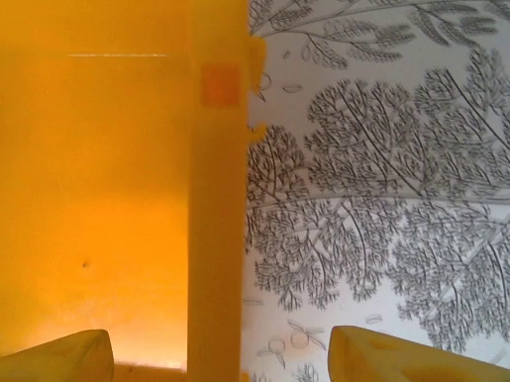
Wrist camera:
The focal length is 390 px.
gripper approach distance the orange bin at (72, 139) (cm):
7.0
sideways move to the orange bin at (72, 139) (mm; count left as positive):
54
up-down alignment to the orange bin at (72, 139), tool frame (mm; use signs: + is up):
31
